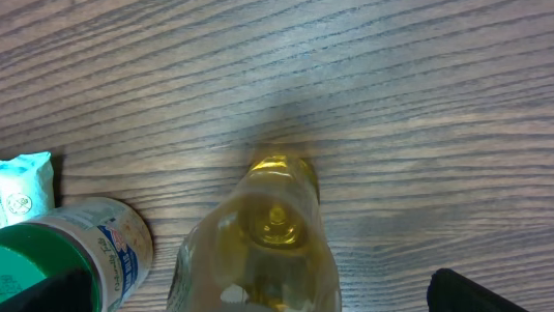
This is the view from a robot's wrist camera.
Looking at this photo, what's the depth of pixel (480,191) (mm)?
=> About 195 millimeters from the camera.
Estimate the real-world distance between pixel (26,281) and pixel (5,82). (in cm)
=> Best guess: 14.6 centimeters.
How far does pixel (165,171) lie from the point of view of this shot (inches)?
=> I'd estimate 8.2 inches.
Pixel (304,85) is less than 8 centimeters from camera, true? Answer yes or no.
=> no
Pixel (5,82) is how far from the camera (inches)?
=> About 8.2 inches from the camera.
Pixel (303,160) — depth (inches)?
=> Maybe 7.9 inches.
